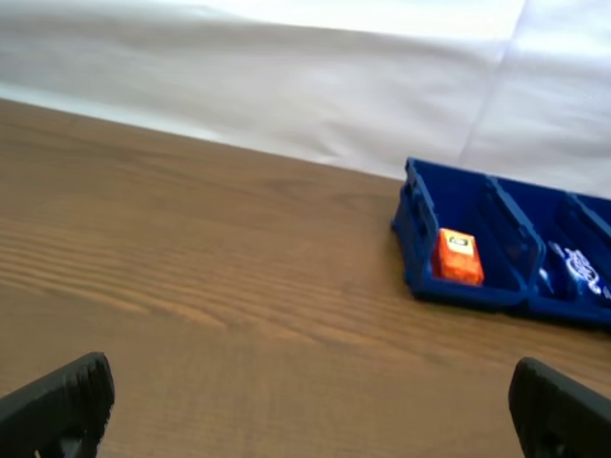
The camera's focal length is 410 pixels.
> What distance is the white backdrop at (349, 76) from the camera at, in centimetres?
54.5 centimetres
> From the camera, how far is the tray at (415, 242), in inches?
15.8 inches
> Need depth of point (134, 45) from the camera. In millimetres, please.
558 millimetres
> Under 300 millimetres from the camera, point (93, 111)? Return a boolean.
false
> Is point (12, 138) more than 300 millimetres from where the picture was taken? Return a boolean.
true
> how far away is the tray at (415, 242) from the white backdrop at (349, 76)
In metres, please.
0.263 metres
